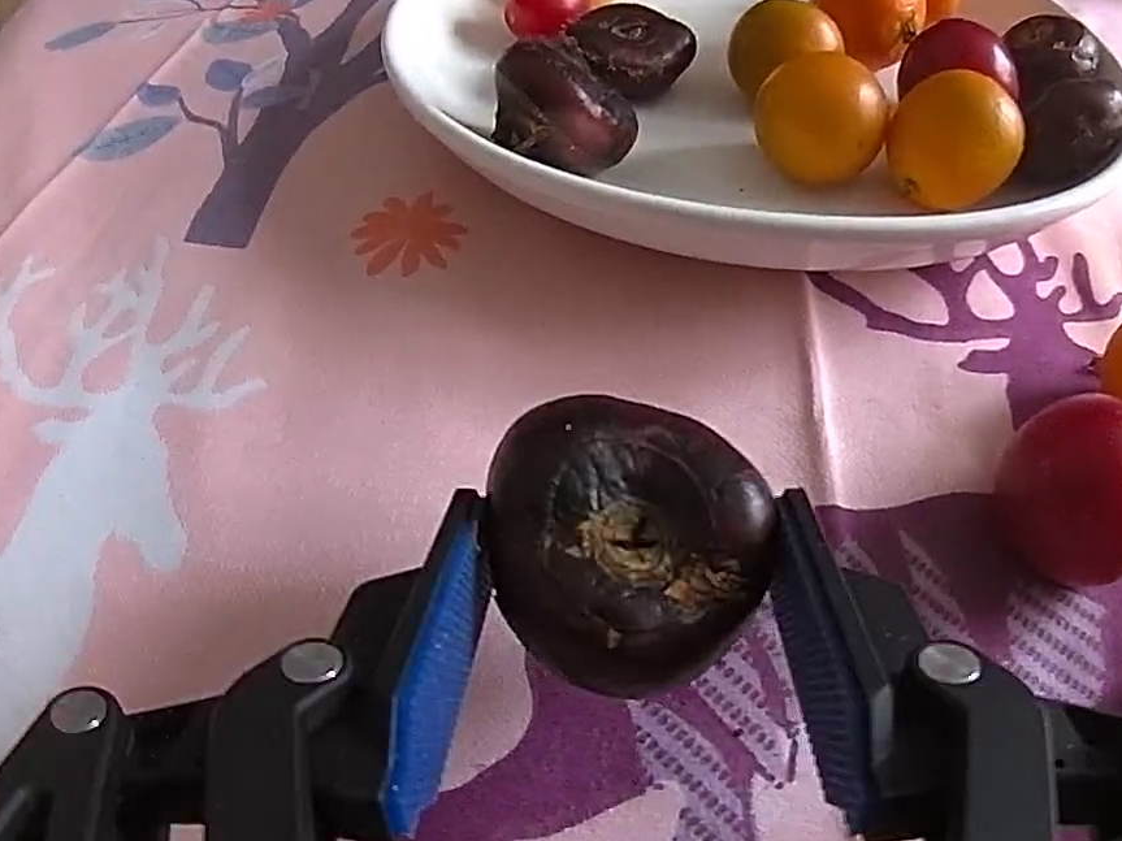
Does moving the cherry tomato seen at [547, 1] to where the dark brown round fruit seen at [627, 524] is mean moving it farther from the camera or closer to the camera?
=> Closer.
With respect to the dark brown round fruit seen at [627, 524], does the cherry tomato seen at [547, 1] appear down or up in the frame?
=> Up.
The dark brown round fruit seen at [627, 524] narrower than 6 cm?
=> Yes.
